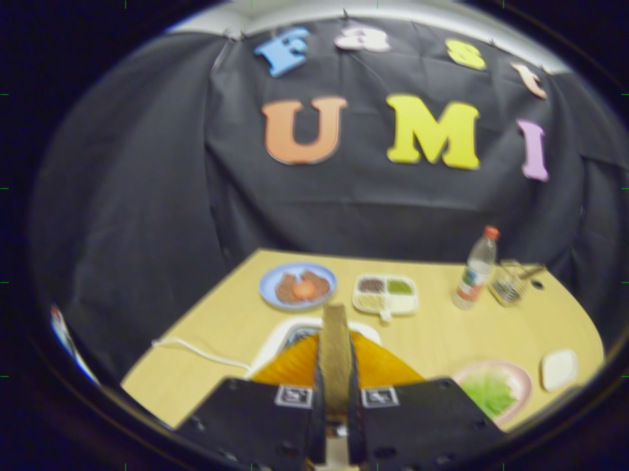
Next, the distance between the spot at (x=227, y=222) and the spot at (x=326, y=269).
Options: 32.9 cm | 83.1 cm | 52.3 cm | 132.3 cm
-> 52.3 cm
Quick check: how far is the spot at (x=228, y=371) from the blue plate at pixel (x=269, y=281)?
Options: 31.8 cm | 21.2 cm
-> 31.8 cm
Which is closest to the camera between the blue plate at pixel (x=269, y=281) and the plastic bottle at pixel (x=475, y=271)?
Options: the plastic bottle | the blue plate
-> the plastic bottle
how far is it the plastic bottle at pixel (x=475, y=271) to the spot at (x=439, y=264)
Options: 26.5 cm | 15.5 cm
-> 26.5 cm
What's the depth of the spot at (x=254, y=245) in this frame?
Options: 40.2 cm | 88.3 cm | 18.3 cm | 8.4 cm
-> 88.3 cm
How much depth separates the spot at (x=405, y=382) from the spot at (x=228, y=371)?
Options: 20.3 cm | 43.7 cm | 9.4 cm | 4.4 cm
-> 20.3 cm
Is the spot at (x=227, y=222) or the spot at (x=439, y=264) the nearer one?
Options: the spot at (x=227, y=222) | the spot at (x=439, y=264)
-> the spot at (x=439, y=264)
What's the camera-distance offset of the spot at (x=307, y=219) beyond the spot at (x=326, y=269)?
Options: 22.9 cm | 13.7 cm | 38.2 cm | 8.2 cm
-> 22.9 cm
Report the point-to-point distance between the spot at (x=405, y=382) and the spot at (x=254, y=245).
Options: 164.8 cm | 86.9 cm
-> 86.9 cm
